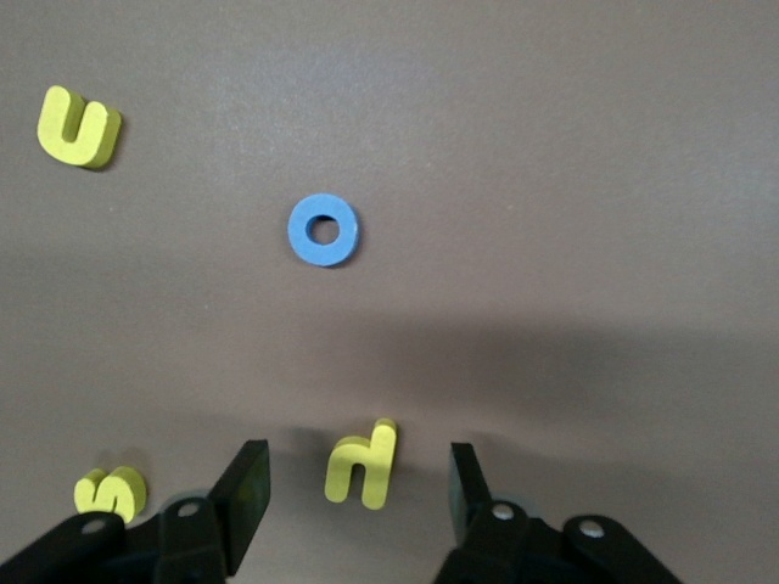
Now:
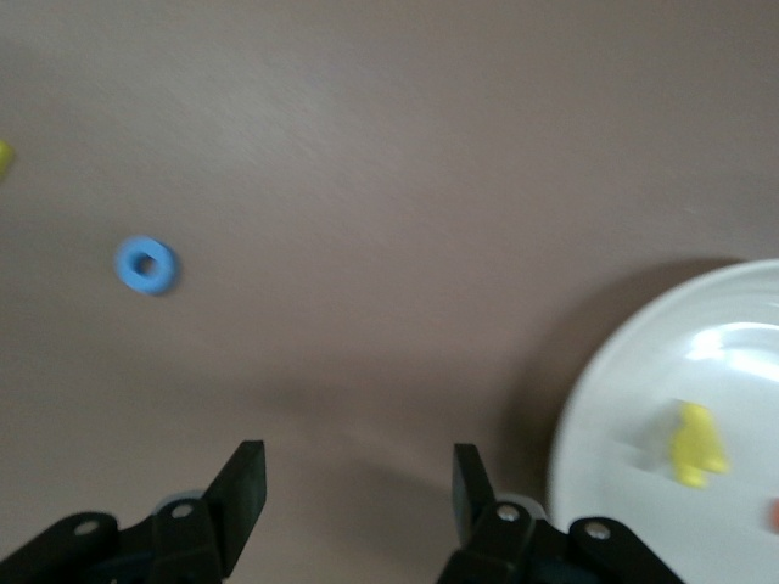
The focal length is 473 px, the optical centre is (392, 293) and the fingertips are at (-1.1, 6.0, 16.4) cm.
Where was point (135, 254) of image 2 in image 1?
[309, 218]
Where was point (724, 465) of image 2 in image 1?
out of view
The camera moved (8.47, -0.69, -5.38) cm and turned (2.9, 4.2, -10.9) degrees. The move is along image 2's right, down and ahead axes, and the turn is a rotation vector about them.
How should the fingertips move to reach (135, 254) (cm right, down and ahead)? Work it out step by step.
In image 1: (309, 218)
Lens distortion: small
With the camera's turn undone = (309, 218) rotated by (-2.9, -4.2, 10.9) degrees = (287, 224)
Shift in x = 287 - 135 = 152 px
Pixels from centre = 287 - 392 = -105 px
Depth = (focal length * move right - pixels from centre * move ahead) / shift = (473 * 8.47 - (-105) * (-5.38)) / 152 = (4006.31 - 564.9) / 152 = 3441.41 / 152 = 22.6 cm
Right of the camera = (x - centre x) * depth / focal length = (135 - 392) * 22.6 / 473 = -12.3 cm
Down from the camera = (y - centre y) * depth / focal length = (254 - 293) * 22.6 / 473 = -1.9 cm
From the fingertips = (right, down, depth) - fingertips = (-12.3, -1.9, 22.6) - (-1.1, 6.0, 16.4) = (-11.2, -7.9, 6.2) cm
Between the fingers? no
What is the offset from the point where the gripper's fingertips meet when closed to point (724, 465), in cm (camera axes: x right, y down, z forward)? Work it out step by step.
In image 1: out of view, so can't triangulate
Estimated depth: about 22.2 cm
Right of the camera: about 15.8 cm
Down from the camera: about 8.2 cm
From the fingertips = (right, down, depth) - fingertips = (15.8, 8.2, 22.2) - (-1.1, 6.0, 16.4) = (16.9, 2.2, 5.8) cm
Between the fingers? no
